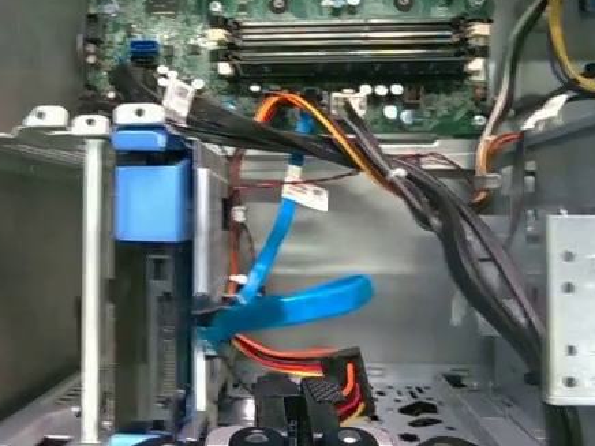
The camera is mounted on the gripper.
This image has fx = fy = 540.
<question>what depth is the disk near (154,311) at
Measure in inches. Tell me briefly.</question>
<answer>7.5 inches from the camera.</answer>
<question>Estimate the distance between the camera and pixel (382,2). Measure in inches. Tell me briefly.</question>
<answer>Pixel (382,2) sits about 12.7 inches away.</answer>
<question>Which is the more faraway one, pixel (442,41) or pixel (591,400)? Tell me briefly.</question>
<answer>Pixel (442,41) is farther.</answer>
<question>depth from camera for pixel (78,375)
Measure in inches. Tell me briefly.</question>
<answer>Roughly 11.0 inches from the viewpoint.</answer>
<question>Is the distance from the camera to pixel (229,336) greater than the distance to pixel (101,56)? True or false?</question>
<answer>False</answer>
<question>How far does the camera sit from pixel (496,397) in inches? Tell me briefly.</question>
<answer>Close to 12.4 inches.</answer>
